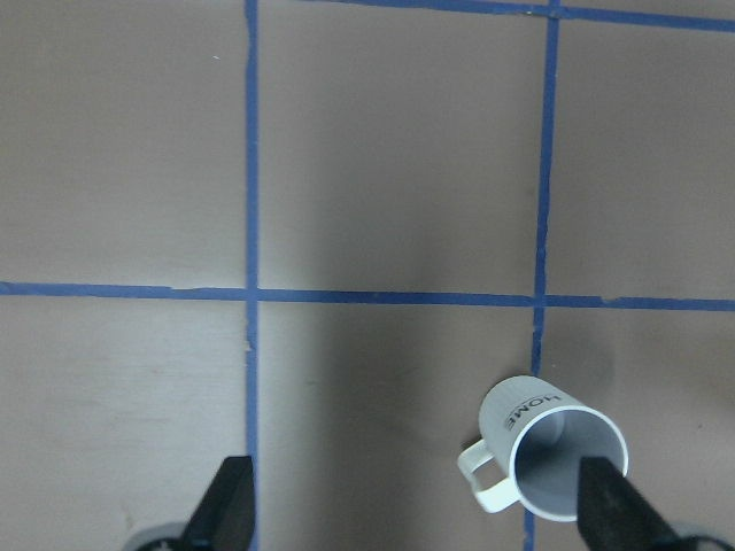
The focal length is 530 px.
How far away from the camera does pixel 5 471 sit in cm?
45.3

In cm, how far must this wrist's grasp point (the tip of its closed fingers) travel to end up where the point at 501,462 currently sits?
26.5

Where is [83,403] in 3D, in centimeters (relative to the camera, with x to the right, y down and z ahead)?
(-24.7, 11.0, 45.4)

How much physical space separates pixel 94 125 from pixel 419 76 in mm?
274

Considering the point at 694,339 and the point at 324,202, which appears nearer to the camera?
the point at 324,202

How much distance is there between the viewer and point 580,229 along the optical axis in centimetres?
47.1

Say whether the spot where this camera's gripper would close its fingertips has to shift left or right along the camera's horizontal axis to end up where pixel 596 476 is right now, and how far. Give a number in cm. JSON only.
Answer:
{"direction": "right", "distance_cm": 4.5}

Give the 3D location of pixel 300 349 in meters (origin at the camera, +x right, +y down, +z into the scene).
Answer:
(-0.063, 0.065, 0.462)

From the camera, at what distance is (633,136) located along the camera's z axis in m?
0.467

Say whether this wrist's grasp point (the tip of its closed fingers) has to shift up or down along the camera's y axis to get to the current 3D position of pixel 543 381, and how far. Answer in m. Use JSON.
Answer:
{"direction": "down", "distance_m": 0.033}

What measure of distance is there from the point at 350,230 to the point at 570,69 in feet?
0.772

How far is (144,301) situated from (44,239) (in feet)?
0.314

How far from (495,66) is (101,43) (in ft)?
1.075

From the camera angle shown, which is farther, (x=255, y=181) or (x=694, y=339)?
(x=694, y=339)

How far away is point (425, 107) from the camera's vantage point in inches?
17.87

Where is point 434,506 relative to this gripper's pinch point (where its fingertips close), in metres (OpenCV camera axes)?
(0.044, 0.152, 0.321)

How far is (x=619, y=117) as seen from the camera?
0.465 meters

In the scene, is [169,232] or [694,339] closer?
[169,232]

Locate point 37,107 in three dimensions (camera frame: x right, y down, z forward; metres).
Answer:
(-0.275, -0.137, 0.433)

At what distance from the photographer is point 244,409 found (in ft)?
1.519

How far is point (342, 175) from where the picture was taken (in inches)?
17.87

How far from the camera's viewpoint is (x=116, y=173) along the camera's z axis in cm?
44.2

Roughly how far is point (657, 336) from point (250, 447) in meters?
0.378

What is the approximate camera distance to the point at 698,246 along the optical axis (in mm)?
479

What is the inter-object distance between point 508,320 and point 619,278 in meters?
0.108
